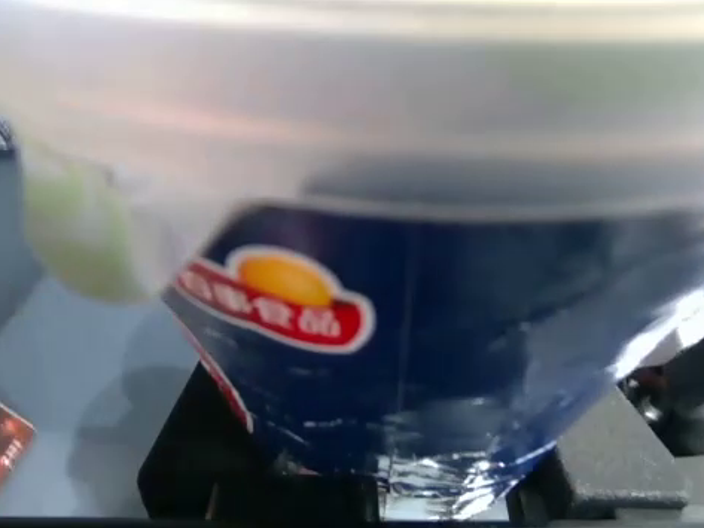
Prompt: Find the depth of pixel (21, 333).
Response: approx. 260mm

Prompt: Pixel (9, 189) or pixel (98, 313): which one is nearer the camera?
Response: pixel (98, 313)

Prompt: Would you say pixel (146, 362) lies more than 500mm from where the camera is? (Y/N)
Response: N

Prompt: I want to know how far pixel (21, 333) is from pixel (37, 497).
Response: approx. 89mm

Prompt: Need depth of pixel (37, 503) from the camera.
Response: approx. 214mm

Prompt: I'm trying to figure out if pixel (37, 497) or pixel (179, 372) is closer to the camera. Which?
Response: pixel (37, 497)

